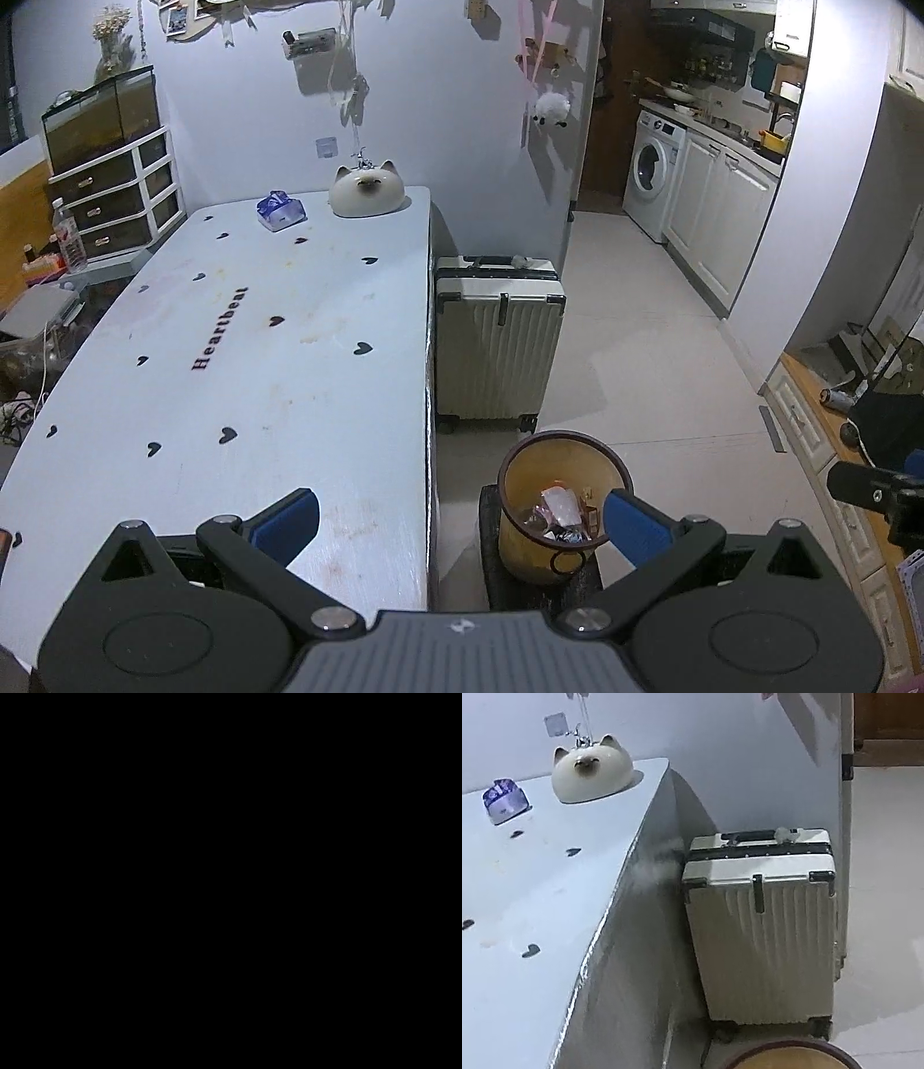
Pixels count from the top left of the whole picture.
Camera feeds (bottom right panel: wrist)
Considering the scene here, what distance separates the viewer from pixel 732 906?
45.36 inches

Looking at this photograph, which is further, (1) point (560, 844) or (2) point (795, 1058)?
(1) point (560, 844)

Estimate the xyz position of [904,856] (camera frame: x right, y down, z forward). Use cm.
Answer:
(88.7, -11.8, 203.2)

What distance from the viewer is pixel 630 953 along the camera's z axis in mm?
796

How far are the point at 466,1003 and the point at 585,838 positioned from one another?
1.320 feet

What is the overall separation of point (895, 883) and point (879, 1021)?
0.712m

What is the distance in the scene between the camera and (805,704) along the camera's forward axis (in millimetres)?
1099

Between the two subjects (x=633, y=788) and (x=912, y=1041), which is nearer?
(x=633, y=788)

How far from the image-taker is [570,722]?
3.929 ft

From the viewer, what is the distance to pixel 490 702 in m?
1.184

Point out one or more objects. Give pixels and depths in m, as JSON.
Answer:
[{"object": "pale suitcase", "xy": [762, 932], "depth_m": 1.184}]

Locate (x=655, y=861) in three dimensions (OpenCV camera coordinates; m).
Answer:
(-0.073, -0.039, 0.999)

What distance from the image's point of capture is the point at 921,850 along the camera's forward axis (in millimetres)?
2051

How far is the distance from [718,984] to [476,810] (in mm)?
766

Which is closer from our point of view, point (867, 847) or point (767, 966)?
point (767, 966)

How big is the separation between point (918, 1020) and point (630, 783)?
1018 mm

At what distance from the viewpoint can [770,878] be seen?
110.0cm

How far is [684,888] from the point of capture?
1.144 m
